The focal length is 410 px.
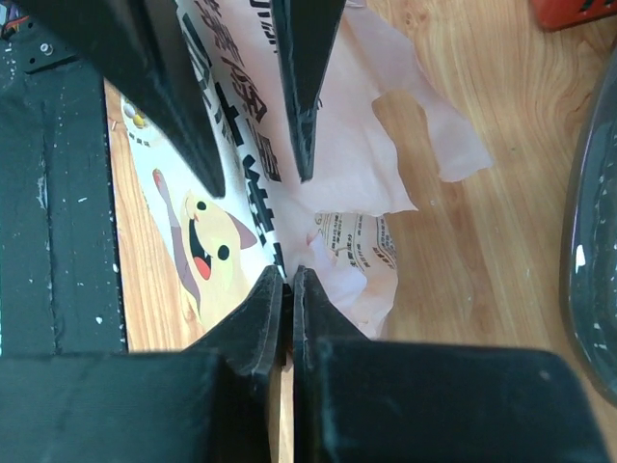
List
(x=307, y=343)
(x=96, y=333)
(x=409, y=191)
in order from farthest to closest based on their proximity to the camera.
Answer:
1. (x=96, y=333)
2. (x=409, y=191)
3. (x=307, y=343)

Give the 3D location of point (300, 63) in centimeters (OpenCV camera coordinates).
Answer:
(-0.2, -4.3, 10.5)

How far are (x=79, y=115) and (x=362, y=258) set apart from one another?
313 mm

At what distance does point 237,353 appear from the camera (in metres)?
0.08

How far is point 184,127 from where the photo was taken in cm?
11.6

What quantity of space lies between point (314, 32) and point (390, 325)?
224mm

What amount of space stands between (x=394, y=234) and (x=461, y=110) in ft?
0.34

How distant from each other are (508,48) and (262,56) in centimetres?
22.1

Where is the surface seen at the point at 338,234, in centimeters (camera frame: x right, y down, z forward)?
(1.3, 0.1, 18.2)

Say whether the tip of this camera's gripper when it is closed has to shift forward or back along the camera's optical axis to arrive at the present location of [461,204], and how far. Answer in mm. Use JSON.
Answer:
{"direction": "forward", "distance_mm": 142}

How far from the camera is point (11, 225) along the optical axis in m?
0.36

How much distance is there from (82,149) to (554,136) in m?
0.38

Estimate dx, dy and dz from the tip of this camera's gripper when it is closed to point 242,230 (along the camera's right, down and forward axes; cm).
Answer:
(-1.3, -1.8, 1.8)

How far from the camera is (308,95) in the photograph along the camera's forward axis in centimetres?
11.5

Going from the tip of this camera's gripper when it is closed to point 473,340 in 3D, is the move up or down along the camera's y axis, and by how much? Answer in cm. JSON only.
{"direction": "down", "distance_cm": 5.3}

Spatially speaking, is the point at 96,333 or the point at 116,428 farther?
the point at 96,333

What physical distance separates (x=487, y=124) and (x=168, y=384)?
1.016 feet

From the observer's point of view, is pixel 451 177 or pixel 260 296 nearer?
pixel 260 296

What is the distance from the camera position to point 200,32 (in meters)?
0.14

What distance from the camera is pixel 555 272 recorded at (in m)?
0.27

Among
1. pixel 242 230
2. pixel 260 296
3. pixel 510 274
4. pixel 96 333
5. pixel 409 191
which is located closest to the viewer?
pixel 260 296

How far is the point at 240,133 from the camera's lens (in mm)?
143

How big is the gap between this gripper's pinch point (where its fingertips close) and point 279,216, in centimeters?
2.3

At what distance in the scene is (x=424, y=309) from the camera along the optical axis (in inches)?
11.17

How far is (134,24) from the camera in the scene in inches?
3.46

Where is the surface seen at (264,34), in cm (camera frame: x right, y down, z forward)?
(-1.8, -8.1, 16.8)

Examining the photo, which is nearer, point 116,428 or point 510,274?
point 116,428
